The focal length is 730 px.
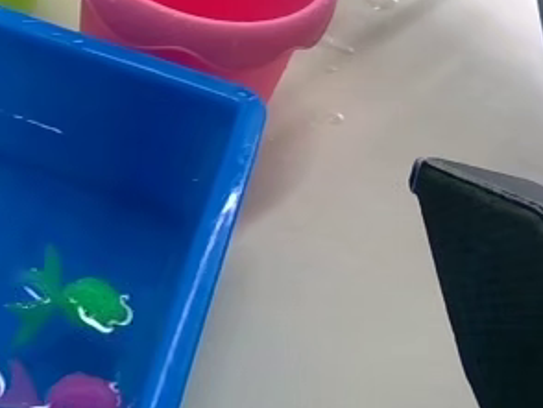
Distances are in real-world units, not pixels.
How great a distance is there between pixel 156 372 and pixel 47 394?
5.6 centimetres

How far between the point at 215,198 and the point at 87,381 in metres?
0.072

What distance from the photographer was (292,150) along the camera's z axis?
358mm

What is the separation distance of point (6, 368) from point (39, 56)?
106 mm

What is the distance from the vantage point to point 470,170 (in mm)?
97

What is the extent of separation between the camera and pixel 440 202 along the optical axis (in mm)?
96

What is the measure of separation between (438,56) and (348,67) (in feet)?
0.210

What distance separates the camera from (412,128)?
1.302 ft

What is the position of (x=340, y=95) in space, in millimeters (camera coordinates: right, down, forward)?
(36, -59, 399)

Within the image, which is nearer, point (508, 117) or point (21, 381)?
point (21, 381)

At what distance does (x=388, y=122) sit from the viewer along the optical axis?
0.395m

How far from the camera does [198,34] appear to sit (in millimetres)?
255

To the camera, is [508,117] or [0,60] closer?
[0,60]

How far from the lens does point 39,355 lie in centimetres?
23.0

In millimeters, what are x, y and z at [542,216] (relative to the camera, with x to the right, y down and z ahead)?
(26, 1, 77)

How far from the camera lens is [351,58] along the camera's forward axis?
0.424m

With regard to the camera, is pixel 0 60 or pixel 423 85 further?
pixel 423 85

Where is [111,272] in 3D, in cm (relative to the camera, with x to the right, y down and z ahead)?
(-5.8, 2.5, 26.1)

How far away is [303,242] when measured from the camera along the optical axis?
1.037ft

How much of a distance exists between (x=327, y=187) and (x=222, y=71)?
0.330ft

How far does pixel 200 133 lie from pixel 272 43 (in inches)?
1.71
